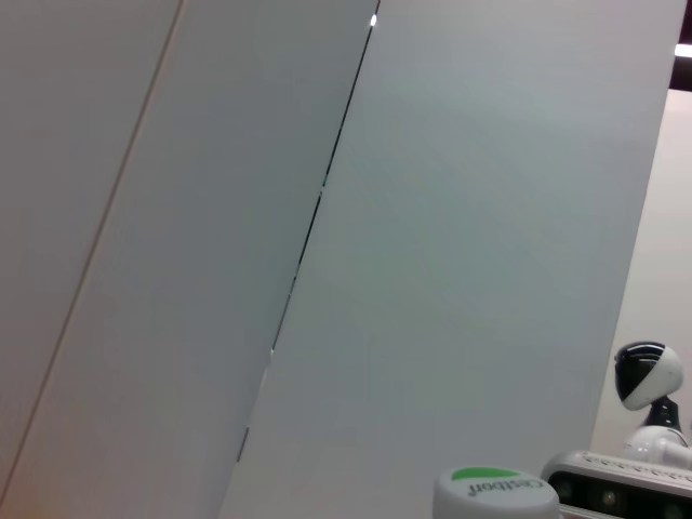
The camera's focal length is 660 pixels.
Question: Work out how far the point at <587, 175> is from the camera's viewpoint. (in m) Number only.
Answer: 0.807

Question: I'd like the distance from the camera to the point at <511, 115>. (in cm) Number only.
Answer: 84.7

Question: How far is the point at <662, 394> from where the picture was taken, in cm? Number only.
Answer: 198.9

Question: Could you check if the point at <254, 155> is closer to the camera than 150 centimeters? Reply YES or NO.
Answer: YES

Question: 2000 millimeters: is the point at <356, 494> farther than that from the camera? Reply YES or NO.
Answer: NO

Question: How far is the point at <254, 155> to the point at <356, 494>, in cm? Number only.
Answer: 42.2

